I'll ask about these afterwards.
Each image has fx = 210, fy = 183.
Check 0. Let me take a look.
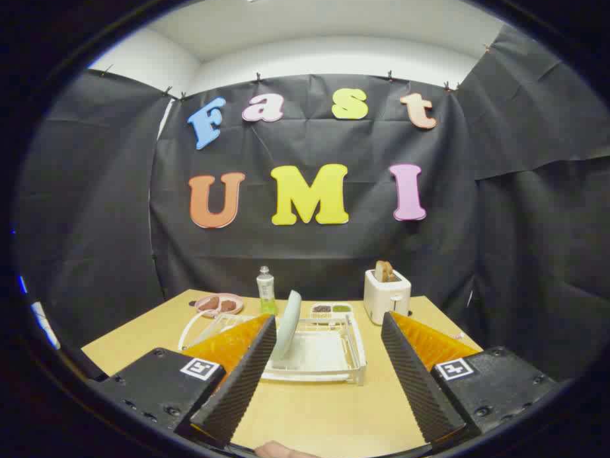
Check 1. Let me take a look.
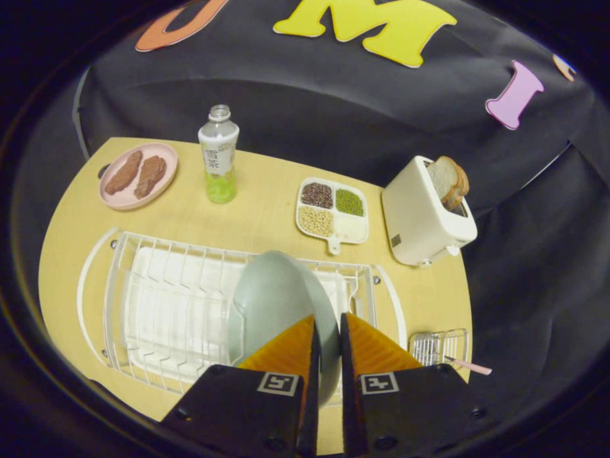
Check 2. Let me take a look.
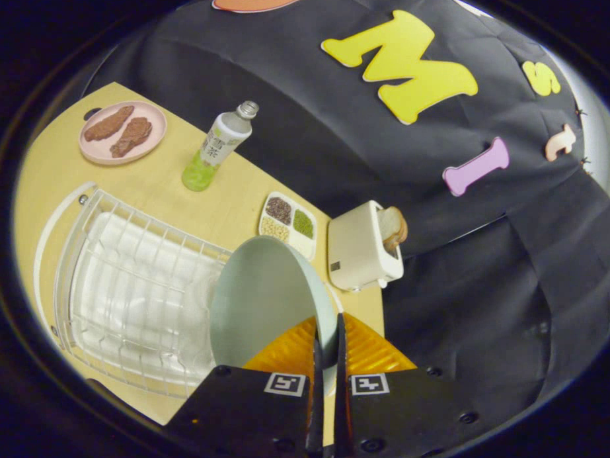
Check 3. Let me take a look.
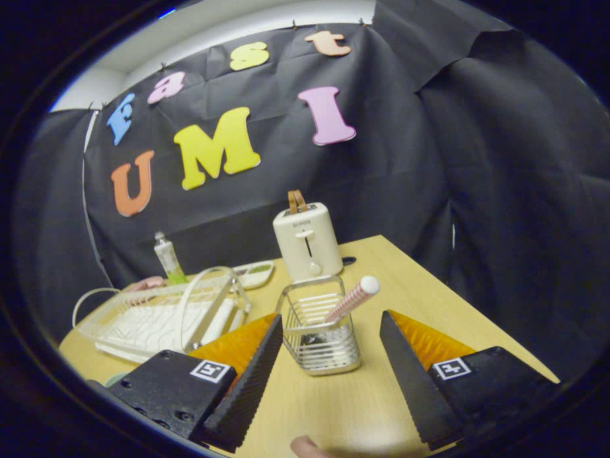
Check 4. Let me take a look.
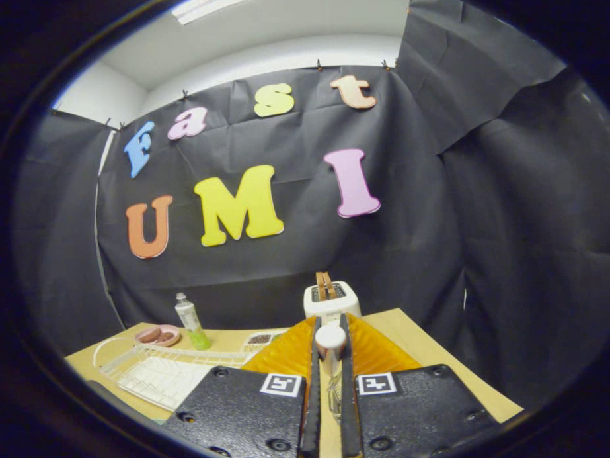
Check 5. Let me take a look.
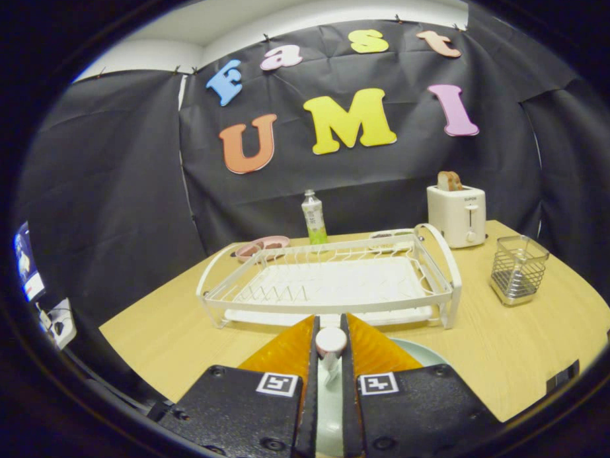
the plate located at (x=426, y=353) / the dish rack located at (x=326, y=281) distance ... 28.8 centimeters
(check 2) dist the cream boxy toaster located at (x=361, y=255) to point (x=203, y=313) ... 38.2 centimeters
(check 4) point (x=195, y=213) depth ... 77.9 centimeters
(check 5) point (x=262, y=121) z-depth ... 83.1 centimeters
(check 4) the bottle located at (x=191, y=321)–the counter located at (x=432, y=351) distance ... 62.9 centimeters
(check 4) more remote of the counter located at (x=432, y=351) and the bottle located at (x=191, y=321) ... the bottle
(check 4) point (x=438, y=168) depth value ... 73.0 centimeters
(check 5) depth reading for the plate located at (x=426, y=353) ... 16.5 centimeters
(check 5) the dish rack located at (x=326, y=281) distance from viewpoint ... 43.9 centimeters
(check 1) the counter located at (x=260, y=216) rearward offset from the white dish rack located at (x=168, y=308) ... 15.2 centimeters
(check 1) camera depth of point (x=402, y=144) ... 49.9 centimeters
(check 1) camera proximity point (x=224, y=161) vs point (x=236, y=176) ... point (x=224, y=161)
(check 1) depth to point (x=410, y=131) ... 45.5 centimeters
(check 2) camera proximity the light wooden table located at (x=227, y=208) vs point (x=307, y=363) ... point (x=307, y=363)
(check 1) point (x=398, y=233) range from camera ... 43.4 centimeters
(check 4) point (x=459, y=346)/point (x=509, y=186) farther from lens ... point (x=459, y=346)
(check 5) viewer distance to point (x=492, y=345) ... 14.3 centimeters
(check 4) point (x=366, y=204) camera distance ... 76.3 centimeters
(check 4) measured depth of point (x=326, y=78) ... 85.7 centimeters
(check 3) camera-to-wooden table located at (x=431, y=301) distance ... 24.9 centimeters
